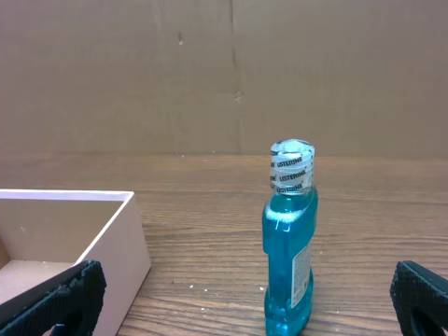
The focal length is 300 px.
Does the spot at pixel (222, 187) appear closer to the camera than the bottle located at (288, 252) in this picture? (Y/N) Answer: N
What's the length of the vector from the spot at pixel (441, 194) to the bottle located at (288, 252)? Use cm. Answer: ~37.6 cm
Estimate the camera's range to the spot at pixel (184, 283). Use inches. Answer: ~13.3 in
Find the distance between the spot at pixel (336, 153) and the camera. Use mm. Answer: ~596 mm
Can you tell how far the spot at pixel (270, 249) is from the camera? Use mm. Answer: ~217 mm
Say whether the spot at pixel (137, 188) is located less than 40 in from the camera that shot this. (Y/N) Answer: Y
